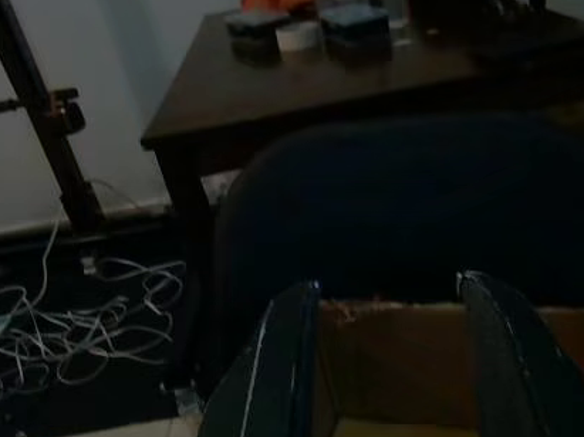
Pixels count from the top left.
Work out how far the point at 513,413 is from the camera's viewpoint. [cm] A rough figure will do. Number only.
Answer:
8
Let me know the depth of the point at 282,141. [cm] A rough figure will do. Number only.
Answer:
59
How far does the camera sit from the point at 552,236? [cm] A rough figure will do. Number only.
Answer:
51
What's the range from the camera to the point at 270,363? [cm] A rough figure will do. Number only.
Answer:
8
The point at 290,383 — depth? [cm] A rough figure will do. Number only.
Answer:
8
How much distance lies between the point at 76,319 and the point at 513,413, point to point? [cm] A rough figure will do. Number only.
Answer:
164
